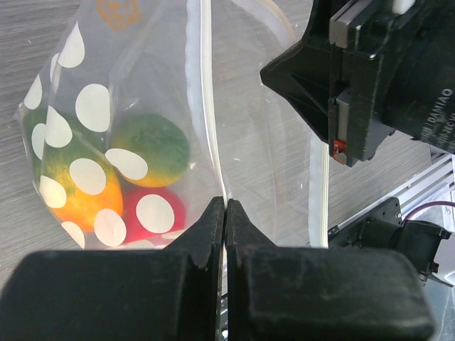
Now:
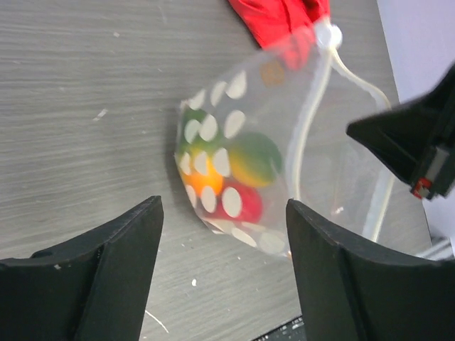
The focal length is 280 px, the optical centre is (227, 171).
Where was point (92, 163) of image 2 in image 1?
out of view
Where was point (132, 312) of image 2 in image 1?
on the gripper
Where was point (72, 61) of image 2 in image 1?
out of view
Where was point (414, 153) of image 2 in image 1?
moved
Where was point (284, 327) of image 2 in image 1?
hidden
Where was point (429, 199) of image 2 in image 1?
moved
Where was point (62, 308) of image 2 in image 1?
on the gripper
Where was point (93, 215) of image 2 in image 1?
[5, 185]
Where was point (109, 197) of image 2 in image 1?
[21, 158]
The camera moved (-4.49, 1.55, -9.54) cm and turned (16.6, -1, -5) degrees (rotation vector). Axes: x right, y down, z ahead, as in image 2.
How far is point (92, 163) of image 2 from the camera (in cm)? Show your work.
Match in image 1: out of view, so can't triangulate
Estimated depth ≈ 36.5 cm
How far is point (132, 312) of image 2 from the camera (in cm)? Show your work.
Match in image 1: it moves with the camera, so can't triangulate
Estimated depth ≈ 10.3 cm
